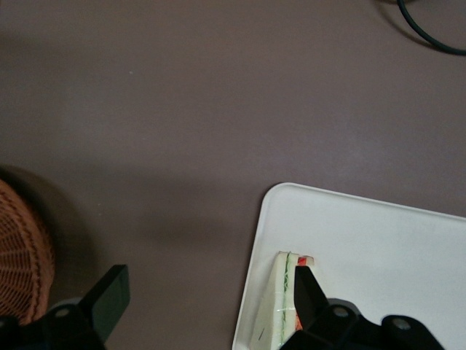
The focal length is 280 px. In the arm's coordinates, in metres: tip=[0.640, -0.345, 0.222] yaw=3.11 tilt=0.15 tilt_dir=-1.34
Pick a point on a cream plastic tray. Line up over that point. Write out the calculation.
Cream plastic tray: pixel (389, 258)
Spot straight below the gripper: (231, 214)
Error right in the picture ≈ 0.210 m
Error up in the picture ≈ -0.062 m
Picture right, in the arm's axes = (cos(yaw), sin(yaw)) = (cos(3.11), sin(3.11)) = (-1.000, 0.032)
Picture up, in the arm's axes = (-sin(yaw), cos(yaw)) = (-0.032, -1.000)
Move = error right × picture right + error up × picture up = 0.210 × (-1.000, 0.032) + (-0.062) × (-0.032, -1.000) = (-0.208, 0.069) m
Target = tip + move = (0.640, -0.345) + (-0.208, 0.069) = (0.432, -0.276) m
Length of the move = √((-0.208)² + 0.069²) = 0.219 m
Already lined up (within 0.02 m)? 0.219 ≥ 0.02, so no
